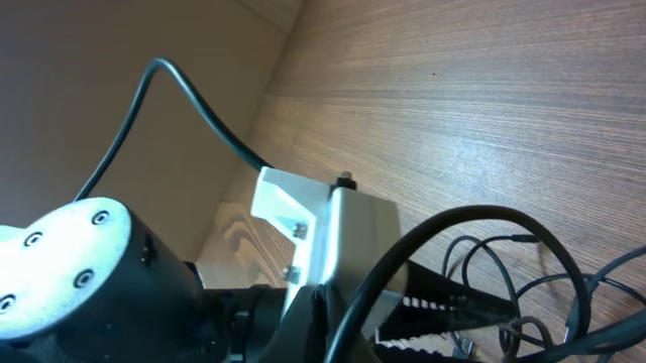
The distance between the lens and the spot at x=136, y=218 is 0.13 metres.
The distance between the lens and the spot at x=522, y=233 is 0.29 metres.
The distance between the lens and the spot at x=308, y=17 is 0.78 metres.
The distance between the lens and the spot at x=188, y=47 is 0.74 metres.
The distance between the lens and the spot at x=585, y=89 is 0.28 metres.
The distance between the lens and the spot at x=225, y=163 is 0.87 metres.
